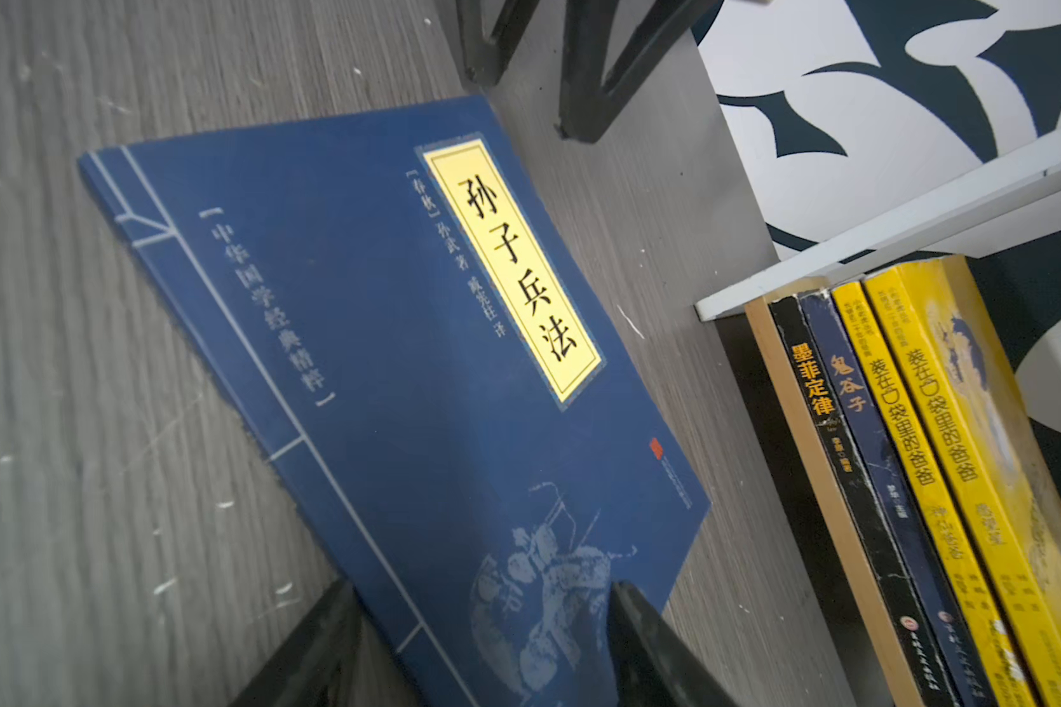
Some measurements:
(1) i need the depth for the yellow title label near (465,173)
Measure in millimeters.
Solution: 154
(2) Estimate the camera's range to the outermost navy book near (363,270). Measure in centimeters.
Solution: 11.9
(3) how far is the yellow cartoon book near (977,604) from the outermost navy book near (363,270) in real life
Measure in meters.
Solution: 0.300
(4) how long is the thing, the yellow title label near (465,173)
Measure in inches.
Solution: 3.7
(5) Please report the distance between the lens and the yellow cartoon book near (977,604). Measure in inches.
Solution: 7.7
